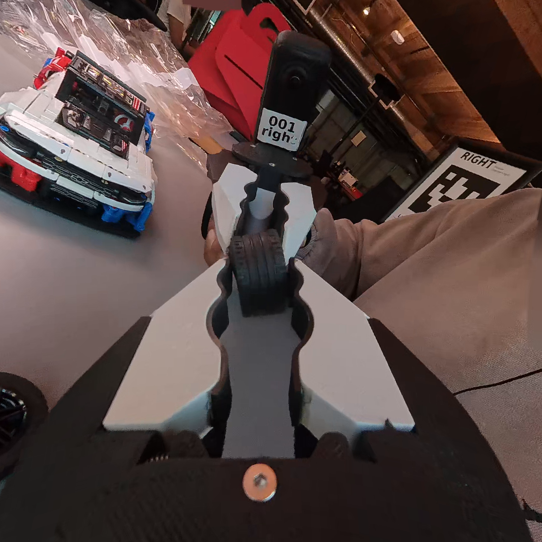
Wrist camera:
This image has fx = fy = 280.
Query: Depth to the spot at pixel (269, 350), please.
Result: Maybe 0.284 metres.
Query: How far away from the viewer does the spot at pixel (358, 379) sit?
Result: 0.073 metres from the camera.
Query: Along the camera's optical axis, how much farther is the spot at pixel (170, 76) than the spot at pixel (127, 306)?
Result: Close to 0.354 metres.
